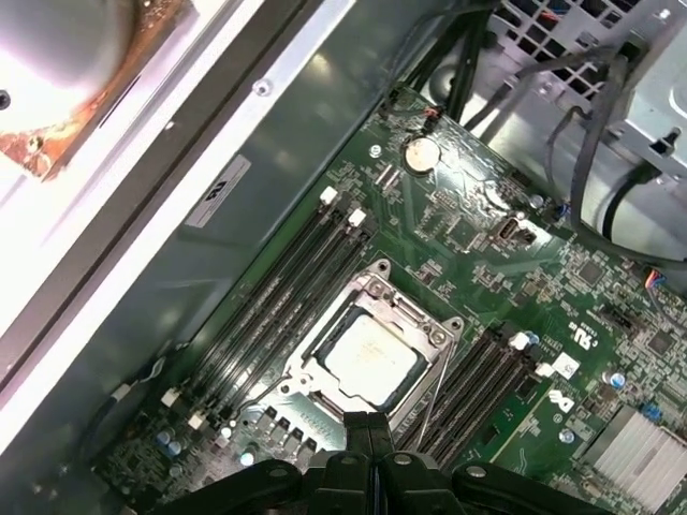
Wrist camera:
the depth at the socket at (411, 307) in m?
0.249 m
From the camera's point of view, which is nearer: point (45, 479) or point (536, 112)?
point (45, 479)
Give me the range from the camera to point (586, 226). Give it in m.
0.242 m
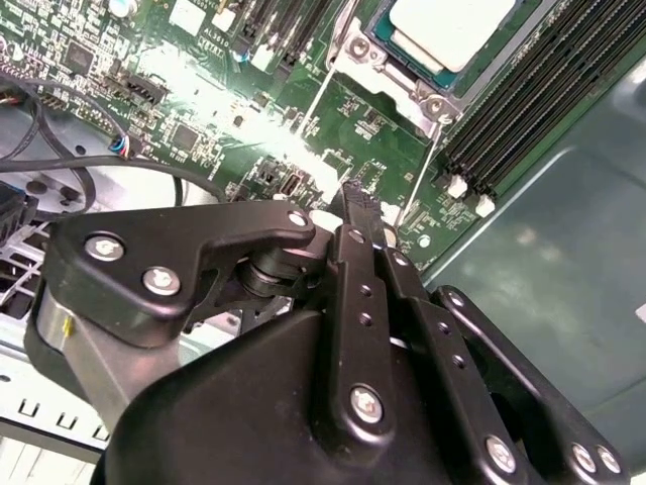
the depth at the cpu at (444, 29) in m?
0.174 m
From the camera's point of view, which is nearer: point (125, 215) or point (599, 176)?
point (125, 215)
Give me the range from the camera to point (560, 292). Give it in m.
0.166 m
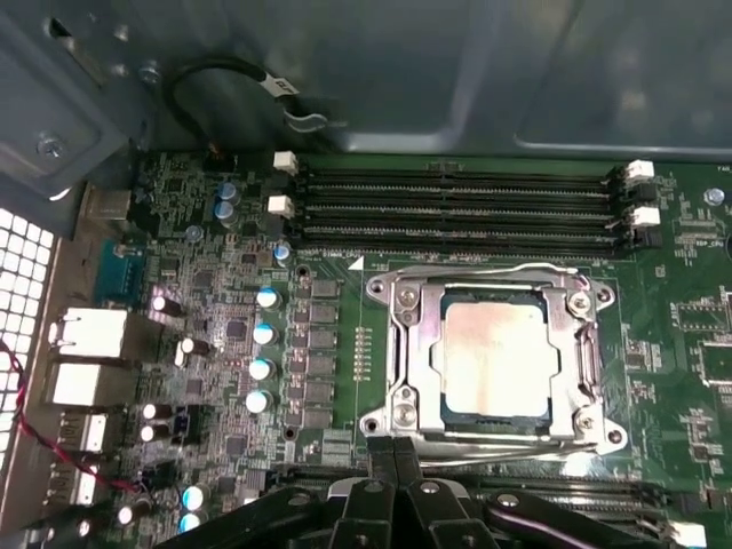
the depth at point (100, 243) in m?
0.185 m
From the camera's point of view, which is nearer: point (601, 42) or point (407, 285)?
point (601, 42)
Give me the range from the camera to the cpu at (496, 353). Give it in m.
0.175 m
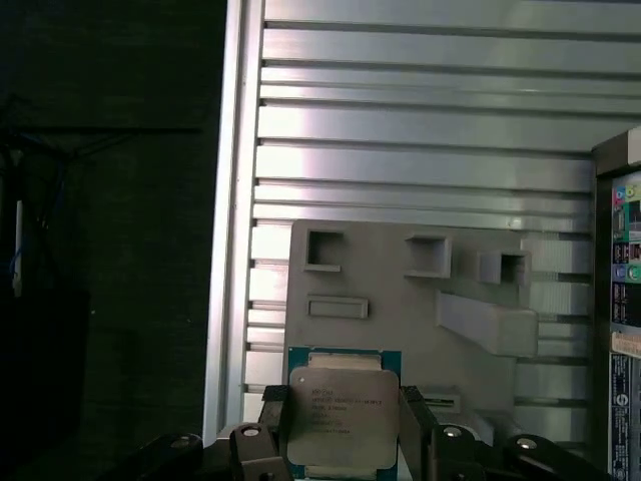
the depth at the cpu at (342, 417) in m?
0.152 m
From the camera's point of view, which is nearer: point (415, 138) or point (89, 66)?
point (415, 138)
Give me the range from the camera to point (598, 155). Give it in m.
0.365 m
